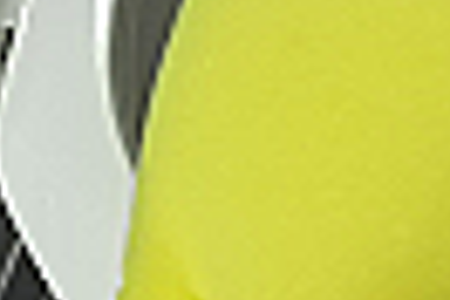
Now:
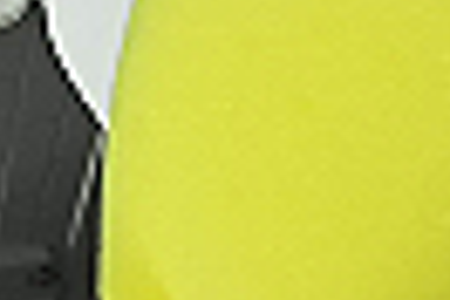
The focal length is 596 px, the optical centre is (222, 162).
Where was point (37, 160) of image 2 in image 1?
out of view
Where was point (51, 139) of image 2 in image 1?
out of view
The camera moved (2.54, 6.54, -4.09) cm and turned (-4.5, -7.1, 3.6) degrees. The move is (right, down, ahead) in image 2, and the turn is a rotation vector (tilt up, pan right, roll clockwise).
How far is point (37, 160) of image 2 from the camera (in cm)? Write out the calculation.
Same point in image 1: out of view, so can't triangulate
Depth by eye ≈ 92.6 cm
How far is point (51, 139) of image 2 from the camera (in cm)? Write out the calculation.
Same point in image 1: out of view, so can't triangulate
Depth by eye ≈ 91.7 cm
